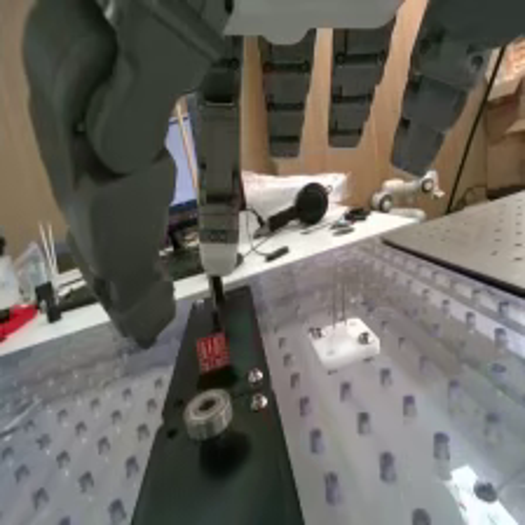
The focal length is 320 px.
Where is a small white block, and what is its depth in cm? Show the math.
Pixel: (343, 345)
Edges: (316, 352), (374, 333)
Span in pixels = sqrt((374 - 316)**2 + (352 - 333)**2) = 61 px
True span ~ 3.9 cm
Distance from the camera = focal length * true span / span in pixels = 320 * 3.9 / 61 = 20.5 cm
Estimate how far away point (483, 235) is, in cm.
34.5
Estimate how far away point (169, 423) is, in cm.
18.1
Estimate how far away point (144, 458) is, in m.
0.18
